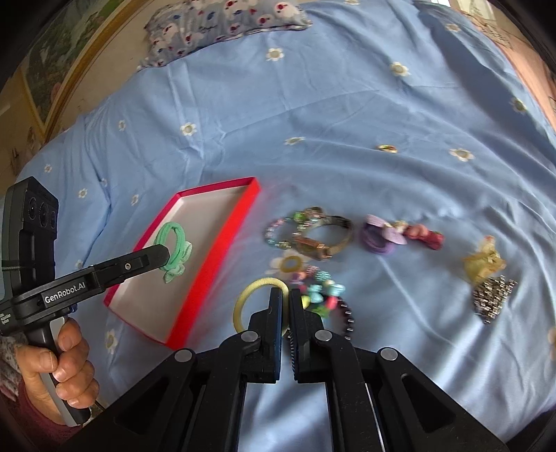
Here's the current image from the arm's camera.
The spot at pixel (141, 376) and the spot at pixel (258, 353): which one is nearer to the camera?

spot at pixel (258, 353)

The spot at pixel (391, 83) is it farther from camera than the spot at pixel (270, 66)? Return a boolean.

False

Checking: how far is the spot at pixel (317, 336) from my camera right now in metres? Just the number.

0.076

